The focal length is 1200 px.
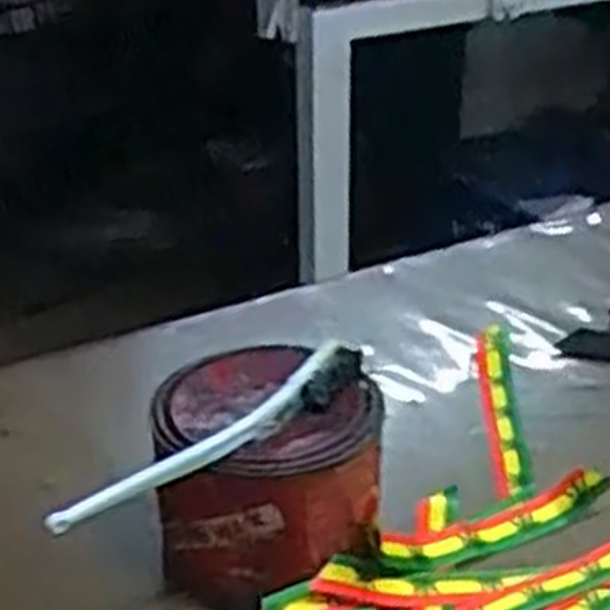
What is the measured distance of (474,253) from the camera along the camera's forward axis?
85.6 centimetres

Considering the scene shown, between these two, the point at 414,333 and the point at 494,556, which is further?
the point at 414,333

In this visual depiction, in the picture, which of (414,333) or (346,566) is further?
(414,333)

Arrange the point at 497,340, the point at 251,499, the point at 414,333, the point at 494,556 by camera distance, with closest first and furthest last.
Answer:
the point at 251,499
the point at 494,556
the point at 497,340
the point at 414,333

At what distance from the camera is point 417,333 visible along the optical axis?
0.803 meters

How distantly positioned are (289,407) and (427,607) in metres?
0.111

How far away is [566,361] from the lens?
2.396ft

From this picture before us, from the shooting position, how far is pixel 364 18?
1527mm

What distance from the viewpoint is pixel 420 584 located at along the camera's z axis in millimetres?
543

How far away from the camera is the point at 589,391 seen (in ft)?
2.312

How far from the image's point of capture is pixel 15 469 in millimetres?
680

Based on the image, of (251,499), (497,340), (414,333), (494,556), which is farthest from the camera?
(414,333)

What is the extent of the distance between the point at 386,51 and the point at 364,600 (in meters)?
1.193

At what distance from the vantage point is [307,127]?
171.4cm

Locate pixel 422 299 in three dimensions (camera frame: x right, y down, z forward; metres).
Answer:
(0.081, -0.003, 0.840)

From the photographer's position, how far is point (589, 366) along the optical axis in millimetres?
728

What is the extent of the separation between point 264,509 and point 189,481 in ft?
0.117

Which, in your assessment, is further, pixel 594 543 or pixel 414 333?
pixel 414 333

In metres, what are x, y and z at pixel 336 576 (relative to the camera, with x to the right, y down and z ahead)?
(0.014, 0.121, 0.525)

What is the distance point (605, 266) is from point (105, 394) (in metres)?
0.375

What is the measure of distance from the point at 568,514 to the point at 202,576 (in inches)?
7.39

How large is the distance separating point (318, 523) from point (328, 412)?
5.1cm

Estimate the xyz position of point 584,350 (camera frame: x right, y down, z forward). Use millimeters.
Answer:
(171, 29, 743)
